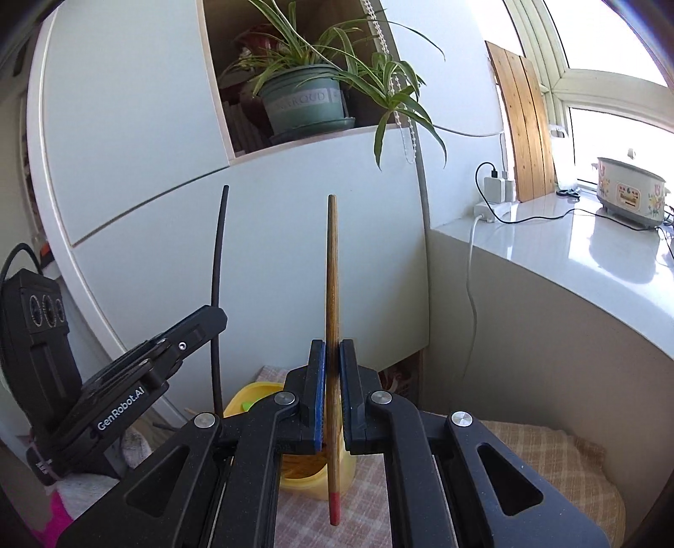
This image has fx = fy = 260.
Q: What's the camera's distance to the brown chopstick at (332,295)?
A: 12.7 centimetres
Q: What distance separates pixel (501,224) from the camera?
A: 42.8 centimetres
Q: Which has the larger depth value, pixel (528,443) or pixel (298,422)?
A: pixel (528,443)
